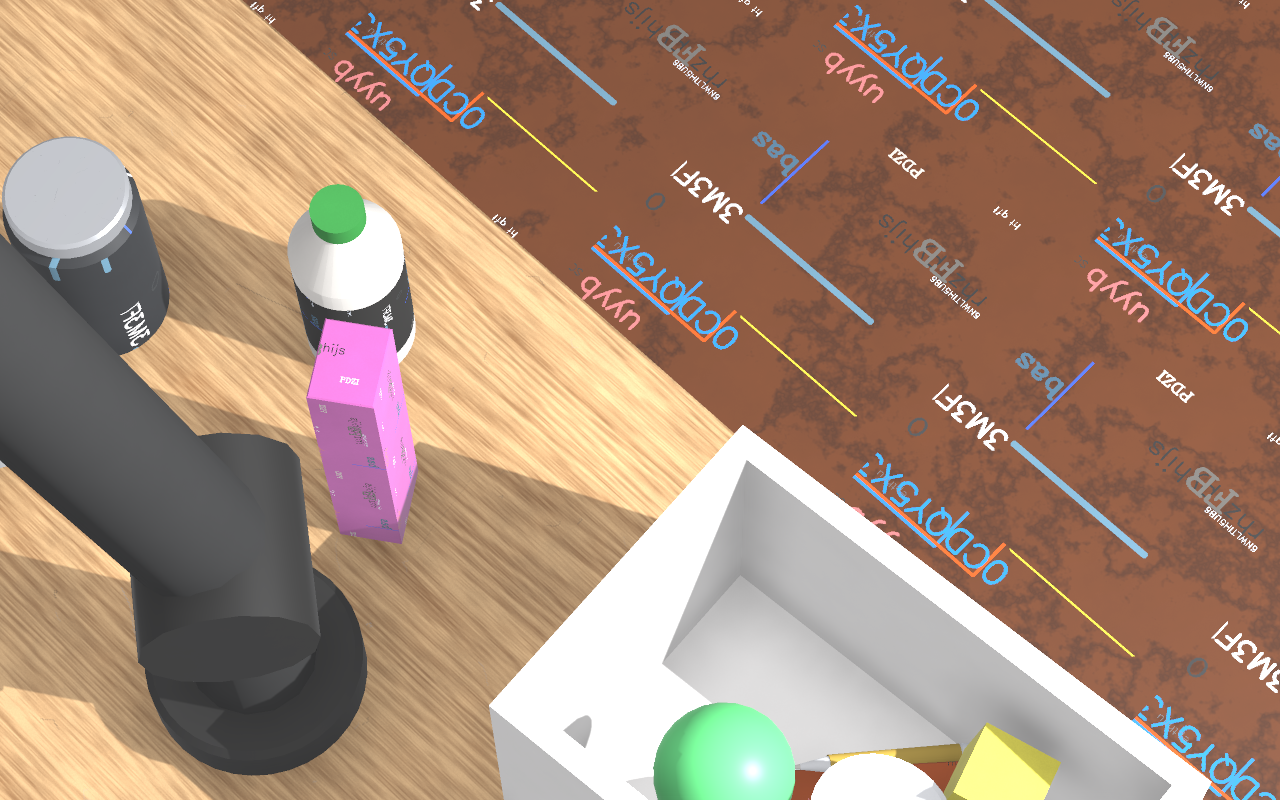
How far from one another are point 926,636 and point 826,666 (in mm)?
128

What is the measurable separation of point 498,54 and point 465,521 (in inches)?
41.20

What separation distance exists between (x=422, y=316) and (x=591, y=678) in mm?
298

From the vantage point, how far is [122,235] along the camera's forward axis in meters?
1.791

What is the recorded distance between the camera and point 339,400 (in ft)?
5.499

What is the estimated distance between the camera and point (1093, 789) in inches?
66.77

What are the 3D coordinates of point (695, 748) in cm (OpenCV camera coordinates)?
(2.8, 17.6, 164.6)

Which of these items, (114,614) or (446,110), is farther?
(446,110)

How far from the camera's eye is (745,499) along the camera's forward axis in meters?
1.733

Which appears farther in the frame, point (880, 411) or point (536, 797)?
point (880, 411)

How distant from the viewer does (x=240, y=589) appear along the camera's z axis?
160.2 centimetres

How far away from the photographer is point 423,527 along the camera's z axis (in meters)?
1.853

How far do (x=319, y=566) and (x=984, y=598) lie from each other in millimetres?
907

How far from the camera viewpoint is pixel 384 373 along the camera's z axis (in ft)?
5.547

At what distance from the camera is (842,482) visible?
2.666 metres

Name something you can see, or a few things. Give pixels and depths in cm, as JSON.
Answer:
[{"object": "jar", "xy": [88, 237], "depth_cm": 177.1}, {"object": "bottle", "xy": [350, 267], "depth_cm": 178.4}]

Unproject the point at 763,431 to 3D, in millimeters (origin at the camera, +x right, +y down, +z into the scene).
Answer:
(102, 26, 2686)

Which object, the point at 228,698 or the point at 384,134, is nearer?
the point at 228,698
